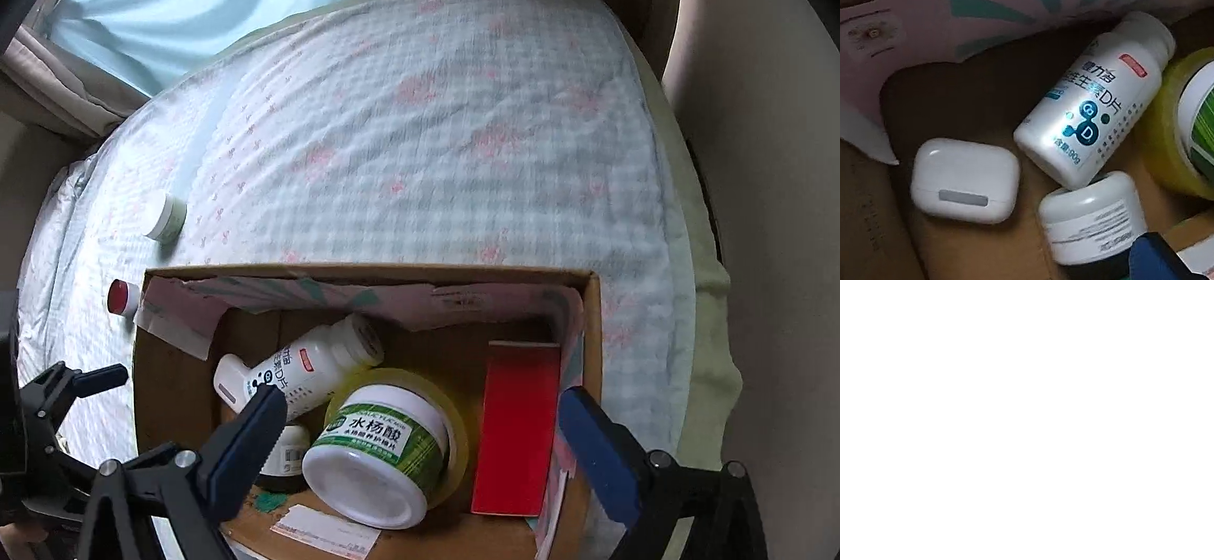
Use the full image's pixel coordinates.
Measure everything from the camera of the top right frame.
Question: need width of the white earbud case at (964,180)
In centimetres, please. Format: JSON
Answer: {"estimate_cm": 5.8}

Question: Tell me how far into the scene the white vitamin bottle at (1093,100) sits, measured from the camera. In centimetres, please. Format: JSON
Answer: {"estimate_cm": 17.8}

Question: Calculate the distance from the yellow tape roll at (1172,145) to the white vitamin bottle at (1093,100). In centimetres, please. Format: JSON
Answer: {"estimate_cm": 5.8}

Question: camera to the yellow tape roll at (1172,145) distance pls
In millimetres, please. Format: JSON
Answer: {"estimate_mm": 189}

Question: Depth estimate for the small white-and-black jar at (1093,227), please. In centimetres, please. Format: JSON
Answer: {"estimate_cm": 16.9}

